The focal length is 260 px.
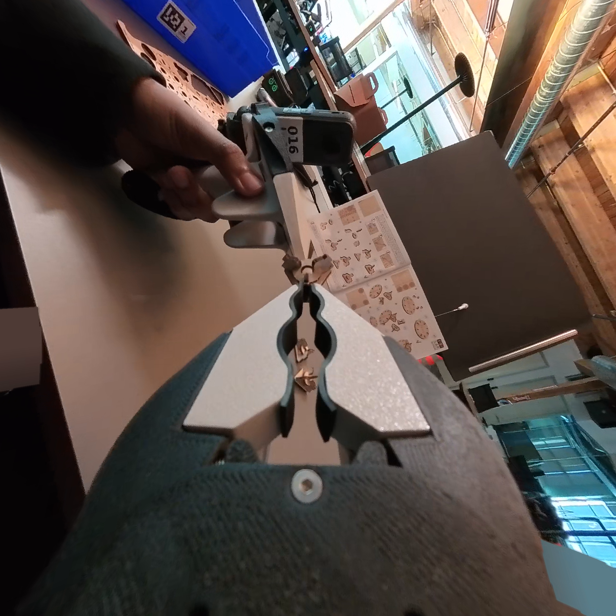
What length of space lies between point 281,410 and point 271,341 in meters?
0.03

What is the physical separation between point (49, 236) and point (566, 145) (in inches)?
251.32

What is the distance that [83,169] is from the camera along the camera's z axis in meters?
0.19

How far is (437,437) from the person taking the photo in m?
0.06

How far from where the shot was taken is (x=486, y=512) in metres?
0.05

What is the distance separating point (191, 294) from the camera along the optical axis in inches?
9.25

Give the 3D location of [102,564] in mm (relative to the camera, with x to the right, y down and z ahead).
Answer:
(-32, 40, 41)

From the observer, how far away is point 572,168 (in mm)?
4132

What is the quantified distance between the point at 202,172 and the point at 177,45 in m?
0.34

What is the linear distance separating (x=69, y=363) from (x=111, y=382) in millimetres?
24

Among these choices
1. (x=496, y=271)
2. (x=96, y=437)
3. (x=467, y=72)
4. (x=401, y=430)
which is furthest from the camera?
(x=467, y=72)

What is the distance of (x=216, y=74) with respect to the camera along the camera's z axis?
42.5cm

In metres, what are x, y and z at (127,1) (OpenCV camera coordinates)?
(-0.217, -0.369, 0.311)

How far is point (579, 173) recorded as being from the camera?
13.455ft

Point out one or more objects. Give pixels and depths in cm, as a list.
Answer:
- assembly (308, 267): 15.7 cm
- printed instruction sheet (383, 277): 52.3 cm

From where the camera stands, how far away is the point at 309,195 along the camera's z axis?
2.211 ft

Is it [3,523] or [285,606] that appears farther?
[3,523]

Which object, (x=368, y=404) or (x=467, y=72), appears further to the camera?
(x=467, y=72)
